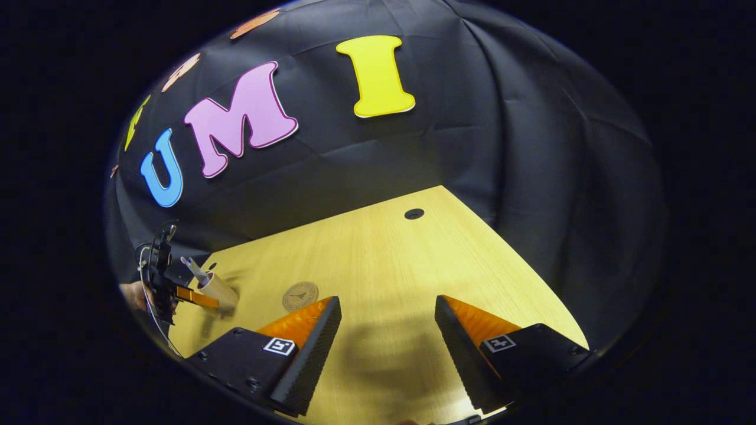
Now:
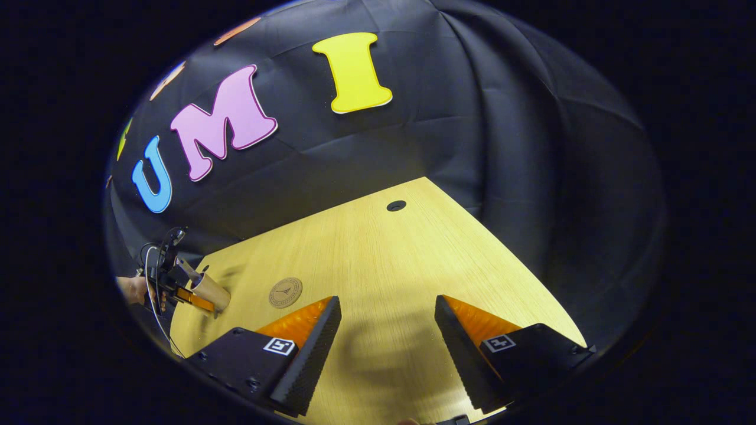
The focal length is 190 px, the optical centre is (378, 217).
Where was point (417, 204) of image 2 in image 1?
[435, 213]
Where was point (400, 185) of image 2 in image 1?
[418, 192]
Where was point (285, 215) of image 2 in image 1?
[300, 217]
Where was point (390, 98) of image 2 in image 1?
[413, 104]
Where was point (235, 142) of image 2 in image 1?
[253, 140]
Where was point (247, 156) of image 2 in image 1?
[264, 155]
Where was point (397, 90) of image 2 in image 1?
[420, 97]
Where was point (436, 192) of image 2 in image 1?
[453, 201]
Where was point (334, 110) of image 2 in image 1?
[357, 113]
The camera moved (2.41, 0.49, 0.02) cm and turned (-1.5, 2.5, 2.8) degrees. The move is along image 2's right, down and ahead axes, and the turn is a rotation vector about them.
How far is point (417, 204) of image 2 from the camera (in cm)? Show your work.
In image 1: (435, 213)
Lens distortion: small
Without the rotation = (435, 213) rotated by (1.5, -2.5, -2.8) degrees = (426, 206)
Parallax in x = 426 - 417 = 9 px, too small to triangulate
Depth: about 45.4 cm
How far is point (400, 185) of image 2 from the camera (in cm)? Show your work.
In image 1: (418, 192)
Lens distortion: small
Without the rotation = (418, 192) rotated by (1.5, -2.5, -2.8) degrees = (408, 185)
Parallax in x = 408 - 400 = 8 px, too small to triangulate
Depth: about 57.8 cm
